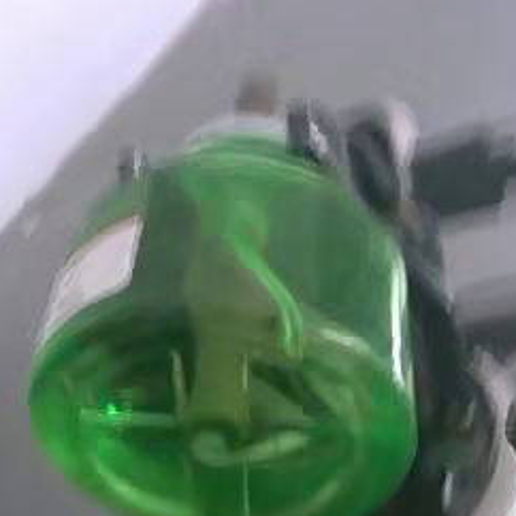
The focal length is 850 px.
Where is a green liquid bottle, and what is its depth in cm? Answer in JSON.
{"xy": [220, 391], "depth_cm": 11.7}
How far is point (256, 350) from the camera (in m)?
0.11
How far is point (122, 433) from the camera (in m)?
0.12
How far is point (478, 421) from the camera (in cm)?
18.9
